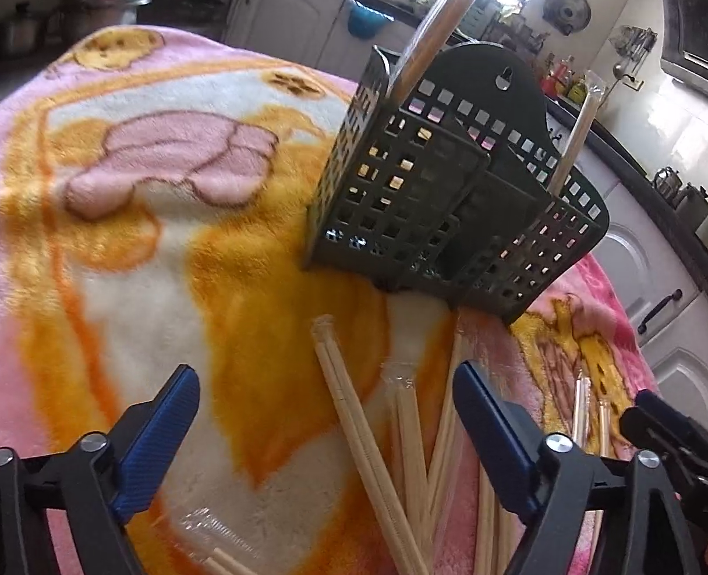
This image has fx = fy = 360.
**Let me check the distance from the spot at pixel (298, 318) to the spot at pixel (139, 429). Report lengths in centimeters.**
11.8 cm

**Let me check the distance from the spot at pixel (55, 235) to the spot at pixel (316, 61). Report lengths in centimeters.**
145.9 cm

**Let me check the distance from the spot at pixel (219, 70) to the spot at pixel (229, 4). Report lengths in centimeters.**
116.6 cm

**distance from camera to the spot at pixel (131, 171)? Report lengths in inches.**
7.6 in

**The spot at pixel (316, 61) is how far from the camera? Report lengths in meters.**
1.282 m

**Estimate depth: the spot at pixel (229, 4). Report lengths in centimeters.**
105.3 cm

